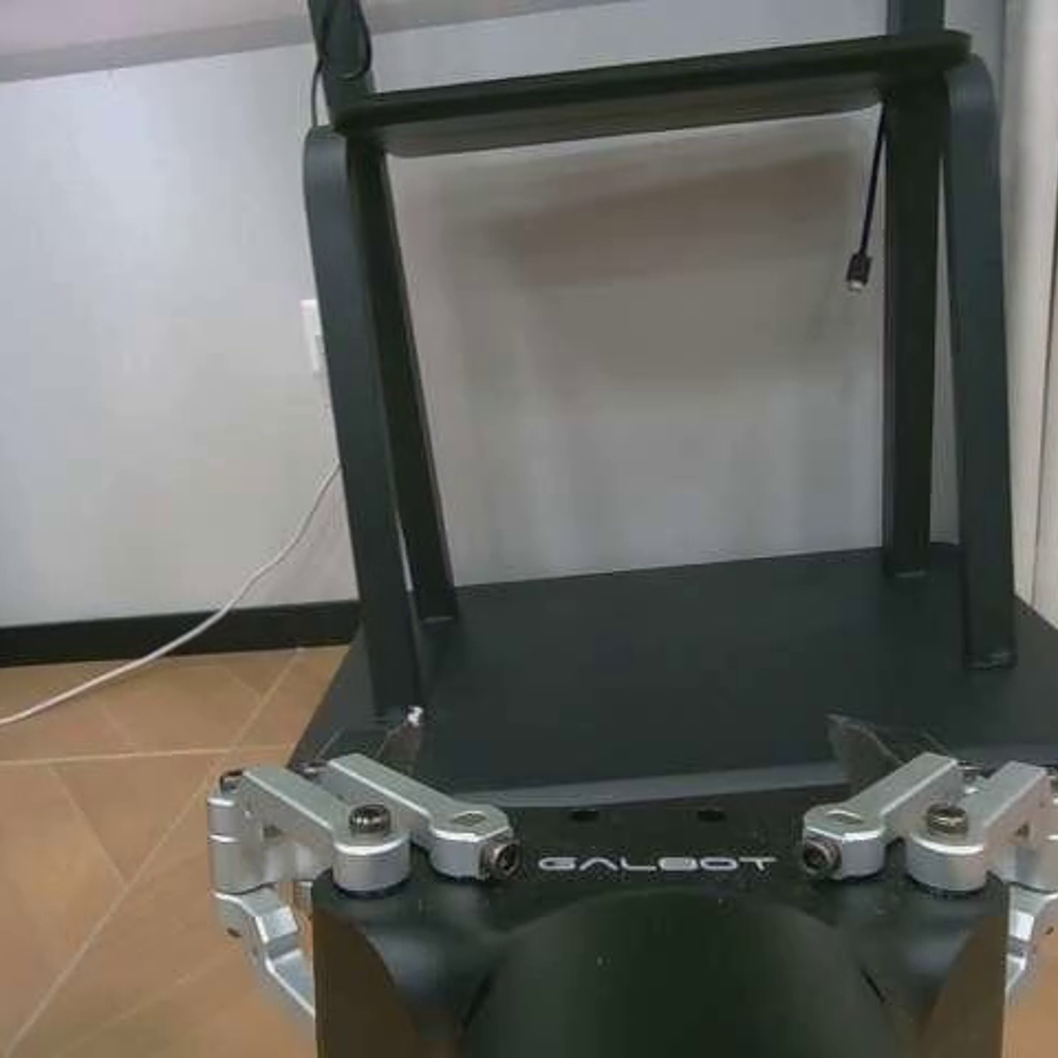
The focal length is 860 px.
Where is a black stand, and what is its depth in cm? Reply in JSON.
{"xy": [695, 677], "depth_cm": 79.0}
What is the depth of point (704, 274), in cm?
95.2
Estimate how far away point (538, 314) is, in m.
0.972
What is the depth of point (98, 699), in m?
1.039
